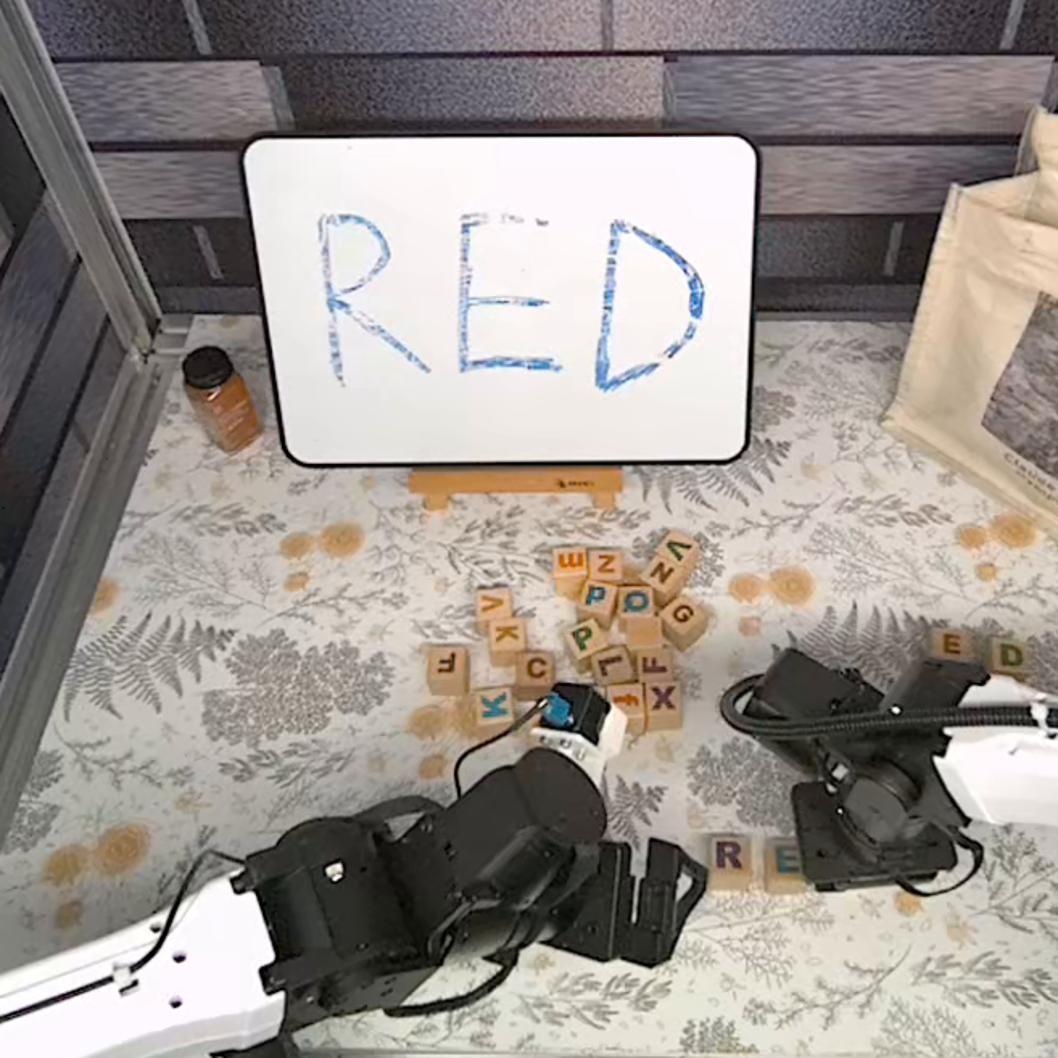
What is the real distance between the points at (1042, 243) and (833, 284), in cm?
36.8
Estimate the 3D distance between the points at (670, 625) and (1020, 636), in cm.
30.2
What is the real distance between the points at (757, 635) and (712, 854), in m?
0.205
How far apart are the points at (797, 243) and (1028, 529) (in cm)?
36.9
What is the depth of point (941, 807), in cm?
61.8
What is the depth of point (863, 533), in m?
1.065
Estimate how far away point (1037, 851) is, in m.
0.885
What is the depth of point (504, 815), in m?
0.558
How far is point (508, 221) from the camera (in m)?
0.957
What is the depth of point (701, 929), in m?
0.849
